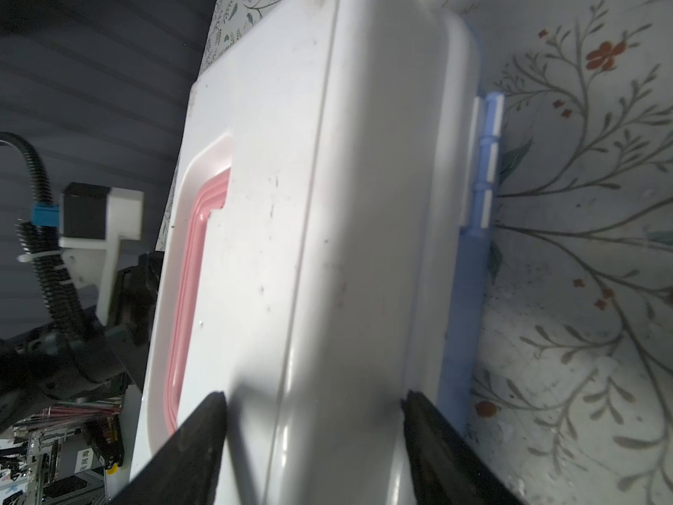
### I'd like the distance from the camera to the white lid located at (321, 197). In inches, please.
2.9 in

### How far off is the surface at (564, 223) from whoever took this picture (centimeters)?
14.3 cm

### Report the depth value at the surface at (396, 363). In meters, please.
0.090 m

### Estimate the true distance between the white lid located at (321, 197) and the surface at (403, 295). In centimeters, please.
3.9 cm

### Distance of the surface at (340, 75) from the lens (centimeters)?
7.3 cm

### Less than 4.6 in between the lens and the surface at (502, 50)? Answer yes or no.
no

